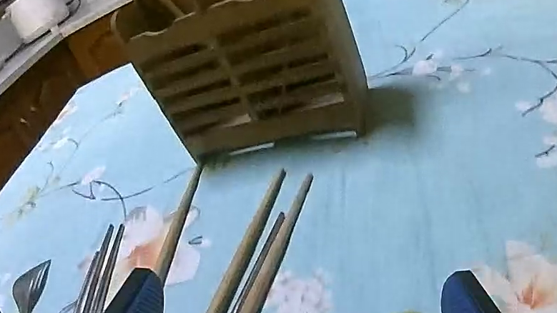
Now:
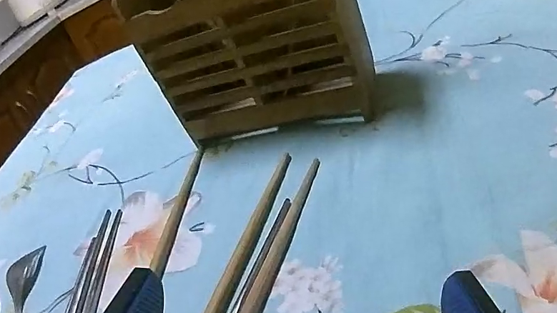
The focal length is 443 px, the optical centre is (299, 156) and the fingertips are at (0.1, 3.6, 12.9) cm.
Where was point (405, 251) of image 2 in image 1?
[395, 261]
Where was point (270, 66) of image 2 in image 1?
[264, 84]
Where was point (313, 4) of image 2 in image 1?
[304, 23]
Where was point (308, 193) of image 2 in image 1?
[301, 206]
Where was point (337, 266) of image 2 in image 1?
[329, 277]
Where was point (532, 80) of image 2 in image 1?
[521, 91]
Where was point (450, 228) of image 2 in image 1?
[438, 239]
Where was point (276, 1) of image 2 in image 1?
[268, 20]
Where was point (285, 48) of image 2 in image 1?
[279, 66]
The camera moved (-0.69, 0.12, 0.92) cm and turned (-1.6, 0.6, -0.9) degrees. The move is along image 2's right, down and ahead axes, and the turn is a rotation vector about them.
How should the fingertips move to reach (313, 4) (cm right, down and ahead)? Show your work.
In image 1: (304, 23)
Lens distortion: too large to triangulate
Depth ~ 24.8 cm
Right of the camera ~ 0.8 cm
Down from the camera ~ -8.9 cm
From the fingertips = (right, down, depth) - fingertips = (0.8, -8.9, 24.8) - (0.1, 3.6, 12.9) = (0.7, -12.5, 11.9) cm
Between the fingers? no
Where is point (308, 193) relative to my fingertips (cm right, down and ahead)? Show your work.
In image 1: (301, 206)
Lens distortion: small
Without the rotation = (301, 206) rotated by (1.6, -0.6, 0.9) degrees = (296, 193)
Parallax in x = 296 - 308 = -12 px
Pixels from centre = 296 - 299 = -3 px
Depth = (focal length * move right - pixels from centre * move ahead) / parallax = (443 * (-0.69) - (-3) * 0.92) / (-12) = (-305.67 - (-2.76)) / (-12) = -302.91 / (-12) = 25.2 cm
Right of the camera = (x - centre x) * depth / focal length = (308 - 299) * 25.2 / 443 = 0.5 cm
Down from the camera = (y - centre y) * depth / focal length = (193 - 156) * 25.2 / 443 = 2.1 cm
From the fingertips = (right, down, depth) - fingertips = (0.5, 2.1, 25.2) - (0.1, 3.6, 12.9) = (0.4, -1.5, 12.3) cm
Between the fingers? no
